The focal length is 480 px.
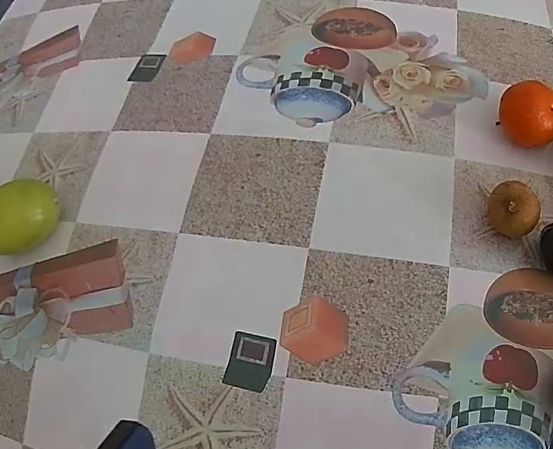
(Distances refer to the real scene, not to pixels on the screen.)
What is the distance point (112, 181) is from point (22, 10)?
0.240 metres

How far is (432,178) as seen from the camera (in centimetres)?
22.9

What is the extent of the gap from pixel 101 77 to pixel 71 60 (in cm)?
4.1

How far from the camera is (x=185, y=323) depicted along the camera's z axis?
0.704ft

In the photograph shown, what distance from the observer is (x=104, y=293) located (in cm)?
22.8

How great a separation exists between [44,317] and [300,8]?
0.243 metres

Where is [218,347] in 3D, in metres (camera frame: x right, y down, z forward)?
(-0.027, 0.054, 0.207)

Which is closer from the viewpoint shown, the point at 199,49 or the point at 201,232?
the point at 201,232

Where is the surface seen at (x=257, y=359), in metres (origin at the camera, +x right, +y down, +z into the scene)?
(-0.009, 0.059, 0.202)

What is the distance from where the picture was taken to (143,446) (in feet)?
0.323

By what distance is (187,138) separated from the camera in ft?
0.858

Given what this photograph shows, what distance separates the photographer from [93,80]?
0.976 ft

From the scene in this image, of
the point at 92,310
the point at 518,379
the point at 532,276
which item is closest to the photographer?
the point at 518,379

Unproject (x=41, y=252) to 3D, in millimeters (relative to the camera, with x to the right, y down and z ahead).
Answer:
(-134, 12, 246)

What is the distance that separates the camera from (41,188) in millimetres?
235

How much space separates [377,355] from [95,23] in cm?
31.0

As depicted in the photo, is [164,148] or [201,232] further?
[164,148]

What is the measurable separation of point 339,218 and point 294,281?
0.124 feet

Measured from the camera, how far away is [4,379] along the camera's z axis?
0.217m

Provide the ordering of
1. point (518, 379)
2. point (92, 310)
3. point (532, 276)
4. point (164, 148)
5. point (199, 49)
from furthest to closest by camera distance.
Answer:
point (199, 49) > point (164, 148) > point (92, 310) > point (532, 276) > point (518, 379)

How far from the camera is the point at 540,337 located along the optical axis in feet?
0.611

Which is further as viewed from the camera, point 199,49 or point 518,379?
point 199,49

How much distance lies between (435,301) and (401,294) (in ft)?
0.051
